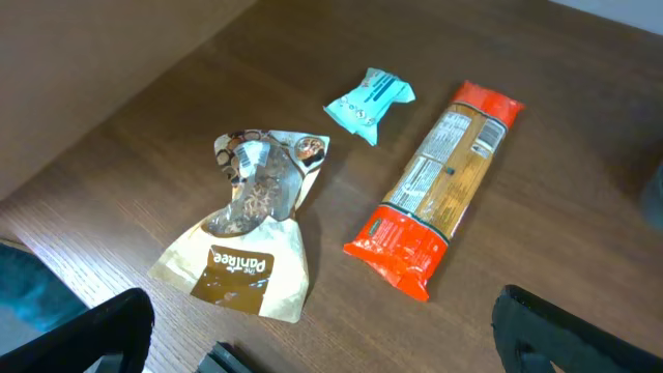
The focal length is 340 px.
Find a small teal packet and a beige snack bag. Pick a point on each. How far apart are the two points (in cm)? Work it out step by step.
Small teal packet: at (357, 110), depth: about 42.4 cm
Beige snack bag: at (233, 262), depth: about 34.6 cm
Offset in the image plane: about 22.0 cm
Depth offset = 42.4 - 34.6 = 7.8 cm
Distance = sqrt(offset in the image plane^2 + depth offset^2) = sqrt(22.0^2 + 7.8^2) = 23.3 cm
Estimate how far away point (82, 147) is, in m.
0.462
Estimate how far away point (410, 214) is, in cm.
36.2
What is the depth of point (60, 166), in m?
0.448
